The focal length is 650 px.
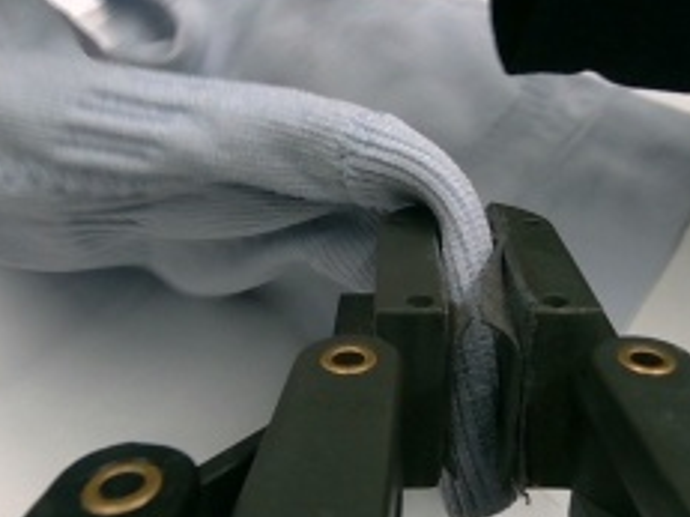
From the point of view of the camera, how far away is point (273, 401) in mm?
200

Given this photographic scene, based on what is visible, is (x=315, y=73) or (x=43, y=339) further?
(x=315, y=73)

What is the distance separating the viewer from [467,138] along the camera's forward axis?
25.6 cm

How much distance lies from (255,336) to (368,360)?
0.483ft

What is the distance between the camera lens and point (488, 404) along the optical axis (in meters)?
0.093

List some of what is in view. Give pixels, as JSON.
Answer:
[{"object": "cloth", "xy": [156, 150]}]

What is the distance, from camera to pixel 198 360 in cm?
21.1

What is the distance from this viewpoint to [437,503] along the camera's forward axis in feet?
0.576

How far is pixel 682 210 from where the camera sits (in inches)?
9.89

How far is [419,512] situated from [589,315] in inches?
4.54

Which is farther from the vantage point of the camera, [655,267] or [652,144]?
[652,144]

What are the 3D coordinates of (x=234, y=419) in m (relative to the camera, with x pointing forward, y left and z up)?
(0.196, 0.032, -0.048)

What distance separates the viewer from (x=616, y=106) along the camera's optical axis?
284 millimetres

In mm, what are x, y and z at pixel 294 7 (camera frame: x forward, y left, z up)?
(303, 22, 114)

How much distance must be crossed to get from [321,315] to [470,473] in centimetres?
13.1

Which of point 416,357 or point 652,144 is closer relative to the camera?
point 416,357

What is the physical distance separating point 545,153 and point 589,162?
2.0 cm

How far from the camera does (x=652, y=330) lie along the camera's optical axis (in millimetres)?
213
